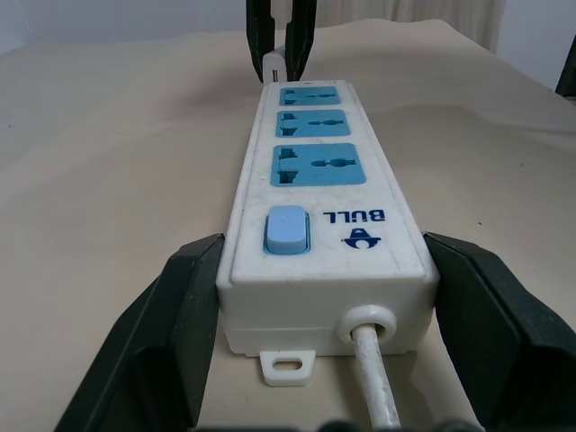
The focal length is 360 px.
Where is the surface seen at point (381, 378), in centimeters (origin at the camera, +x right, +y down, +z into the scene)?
(2.1, 3.7, 8.2)

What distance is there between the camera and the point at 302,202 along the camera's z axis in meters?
0.112

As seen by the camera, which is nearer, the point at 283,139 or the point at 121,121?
the point at 283,139

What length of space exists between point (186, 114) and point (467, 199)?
204 millimetres

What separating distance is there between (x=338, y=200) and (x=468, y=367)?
0.058 m

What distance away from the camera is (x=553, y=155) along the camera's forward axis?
185mm

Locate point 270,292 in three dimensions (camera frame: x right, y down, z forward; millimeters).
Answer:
(-4, 18, 87)

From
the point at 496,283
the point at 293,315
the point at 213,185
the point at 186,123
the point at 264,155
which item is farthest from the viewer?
the point at 186,123

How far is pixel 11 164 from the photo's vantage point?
0.221 metres

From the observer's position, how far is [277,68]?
261 mm

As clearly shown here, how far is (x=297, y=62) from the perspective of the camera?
253 millimetres

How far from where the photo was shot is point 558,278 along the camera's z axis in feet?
0.389

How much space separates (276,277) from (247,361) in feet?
0.110

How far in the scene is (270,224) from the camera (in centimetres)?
9.7

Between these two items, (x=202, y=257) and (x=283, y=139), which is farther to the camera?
(x=283, y=139)

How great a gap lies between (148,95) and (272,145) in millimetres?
222

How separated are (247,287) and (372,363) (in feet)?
0.114

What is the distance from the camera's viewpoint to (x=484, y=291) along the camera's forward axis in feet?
0.224

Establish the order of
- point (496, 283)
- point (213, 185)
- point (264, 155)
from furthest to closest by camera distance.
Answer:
point (213, 185)
point (264, 155)
point (496, 283)

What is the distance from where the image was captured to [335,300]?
89mm

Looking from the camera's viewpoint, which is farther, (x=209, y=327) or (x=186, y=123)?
(x=186, y=123)

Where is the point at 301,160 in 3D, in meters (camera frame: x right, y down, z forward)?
(0.005, -0.022, 0.136)

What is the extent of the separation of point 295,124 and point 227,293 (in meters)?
0.100
